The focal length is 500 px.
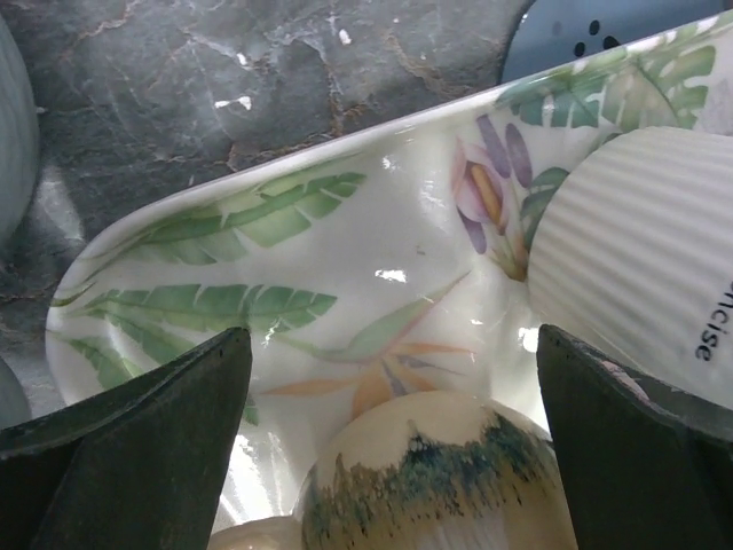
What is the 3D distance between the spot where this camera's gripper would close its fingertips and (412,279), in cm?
2.6

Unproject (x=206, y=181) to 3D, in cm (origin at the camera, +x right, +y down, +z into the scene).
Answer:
(-4.3, -2.5, 13.8)

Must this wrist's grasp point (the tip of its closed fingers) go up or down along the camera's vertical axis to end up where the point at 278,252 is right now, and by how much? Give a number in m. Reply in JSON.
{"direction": "up", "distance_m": 0.026}

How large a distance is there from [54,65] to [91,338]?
0.070m

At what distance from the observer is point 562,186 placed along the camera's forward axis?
0.160 meters

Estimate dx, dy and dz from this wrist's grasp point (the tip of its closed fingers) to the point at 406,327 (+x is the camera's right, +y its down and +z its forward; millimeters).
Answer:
(7, -1, 24)

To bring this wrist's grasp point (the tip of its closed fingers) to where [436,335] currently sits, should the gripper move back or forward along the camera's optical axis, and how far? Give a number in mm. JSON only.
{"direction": "forward", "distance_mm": 30}

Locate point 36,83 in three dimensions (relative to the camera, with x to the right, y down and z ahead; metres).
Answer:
(-0.075, -0.044, 0.117)

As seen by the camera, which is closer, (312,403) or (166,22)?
(166,22)

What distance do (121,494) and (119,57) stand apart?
96 millimetres

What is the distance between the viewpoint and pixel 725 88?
171 millimetres

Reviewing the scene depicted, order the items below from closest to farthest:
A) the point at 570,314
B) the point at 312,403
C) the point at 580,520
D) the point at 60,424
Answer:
the point at 60,424 < the point at 580,520 < the point at 570,314 < the point at 312,403

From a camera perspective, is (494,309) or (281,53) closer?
(281,53)

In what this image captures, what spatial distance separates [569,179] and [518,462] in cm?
9.0

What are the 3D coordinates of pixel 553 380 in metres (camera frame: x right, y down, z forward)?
(0.050, 0.028, 0.129)

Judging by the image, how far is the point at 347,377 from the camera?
17.5 centimetres

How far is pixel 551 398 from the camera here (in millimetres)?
132

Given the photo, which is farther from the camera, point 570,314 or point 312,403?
point 312,403

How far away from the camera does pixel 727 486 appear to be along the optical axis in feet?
0.199

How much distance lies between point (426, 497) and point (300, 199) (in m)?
0.087

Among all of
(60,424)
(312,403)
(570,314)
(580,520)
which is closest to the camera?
(60,424)

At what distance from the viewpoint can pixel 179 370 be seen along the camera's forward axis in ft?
0.360

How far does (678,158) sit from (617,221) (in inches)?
0.97

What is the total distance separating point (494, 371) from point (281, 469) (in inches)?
3.53

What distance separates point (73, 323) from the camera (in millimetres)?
137

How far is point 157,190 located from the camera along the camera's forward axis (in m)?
0.135

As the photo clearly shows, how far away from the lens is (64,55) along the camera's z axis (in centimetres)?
11.6
